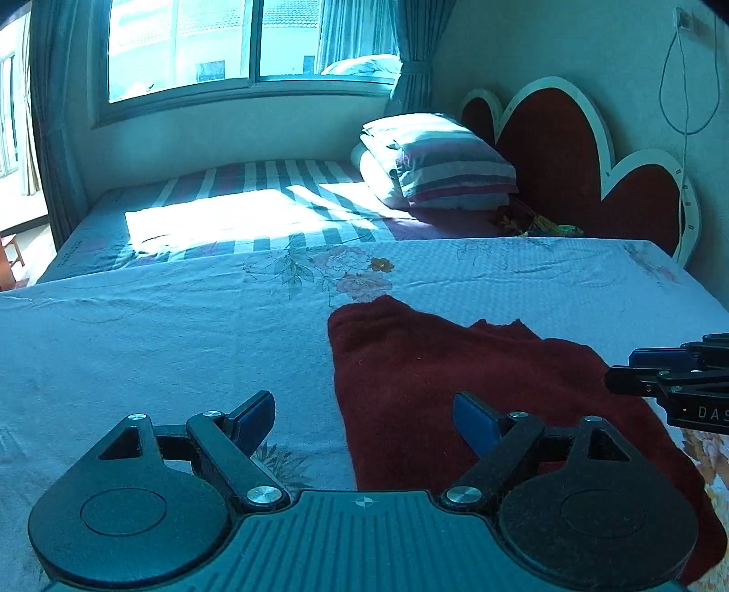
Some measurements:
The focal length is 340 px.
camera range to the striped bed near (273,181) (inches): 53.2
the surface at (278,177) ↔ the dark red knitted garment near (455,364) distance (inches): 56.0
depth to the pale floral sheet near (159,342) (inches): 10.7
camera range to the dark red knitted garment near (455,364) (inches): 7.9
farthest of the red heart-shaped headboard near (551,150) and the surface at (288,394): red heart-shaped headboard near (551,150)
